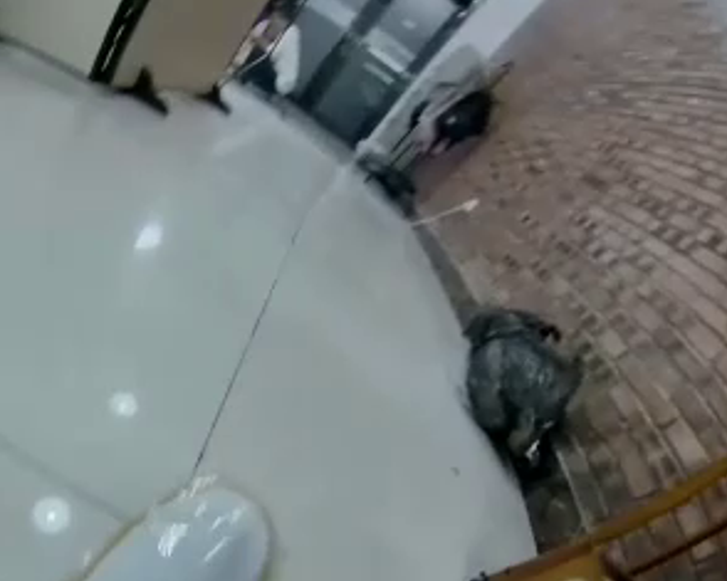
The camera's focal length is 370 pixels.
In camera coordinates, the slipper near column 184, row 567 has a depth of 19 centimeters.
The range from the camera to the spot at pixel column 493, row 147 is 279 centimeters.
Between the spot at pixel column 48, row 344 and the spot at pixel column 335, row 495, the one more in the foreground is the spot at pixel column 48, row 344.
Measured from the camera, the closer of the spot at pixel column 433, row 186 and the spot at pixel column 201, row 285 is the spot at pixel column 201, row 285.
